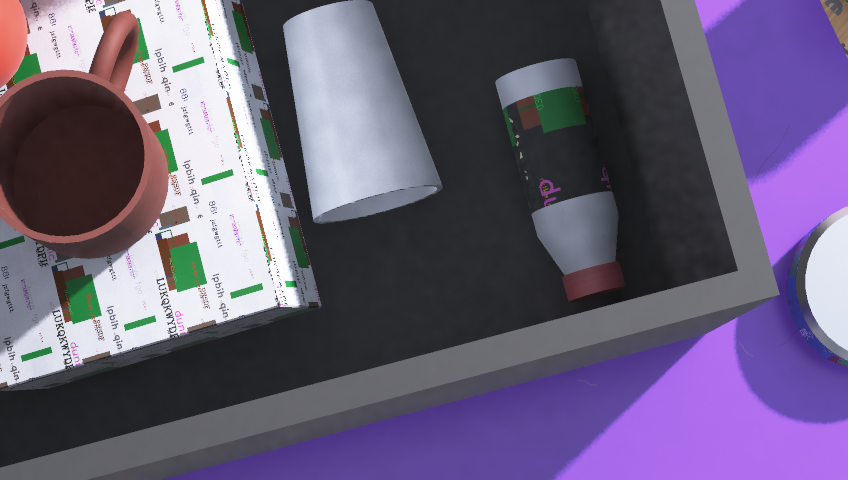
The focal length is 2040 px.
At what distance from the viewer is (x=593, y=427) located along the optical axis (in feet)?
3.450

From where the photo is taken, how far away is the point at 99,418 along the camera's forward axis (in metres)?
1.049

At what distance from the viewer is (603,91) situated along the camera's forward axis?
1070 mm

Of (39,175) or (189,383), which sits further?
(189,383)

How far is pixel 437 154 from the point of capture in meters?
1.066

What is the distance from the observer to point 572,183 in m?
1.020

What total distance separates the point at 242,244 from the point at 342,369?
0.121m

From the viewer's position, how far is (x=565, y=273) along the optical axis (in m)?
1.033

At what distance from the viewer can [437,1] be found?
1.075 m

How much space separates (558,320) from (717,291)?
0.218 feet

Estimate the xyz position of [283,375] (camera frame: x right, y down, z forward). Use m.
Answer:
(-0.072, 0.070, 1.052)

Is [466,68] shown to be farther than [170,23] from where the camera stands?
Yes

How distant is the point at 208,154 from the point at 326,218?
9.6 cm

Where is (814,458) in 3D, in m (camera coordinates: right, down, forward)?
(0.201, 0.112, 1.050)

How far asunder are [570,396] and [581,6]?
205 millimetres

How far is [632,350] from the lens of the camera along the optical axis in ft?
3.321

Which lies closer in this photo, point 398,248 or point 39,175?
point 39,175
